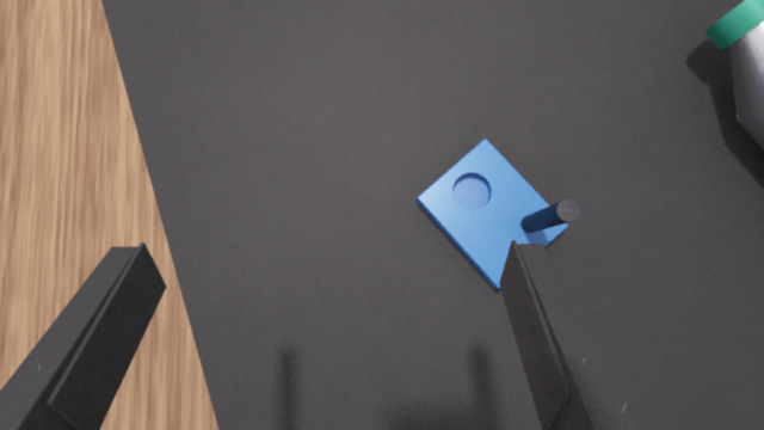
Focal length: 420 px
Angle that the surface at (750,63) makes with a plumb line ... 8 degrees
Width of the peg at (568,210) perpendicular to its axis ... 1 centimeter
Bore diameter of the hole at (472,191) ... 2 centimeters
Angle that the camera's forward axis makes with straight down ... 8 degrees
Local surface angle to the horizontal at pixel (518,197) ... 0 degrees
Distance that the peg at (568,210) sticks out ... 5 centimeters
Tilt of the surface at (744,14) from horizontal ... 45 degrees
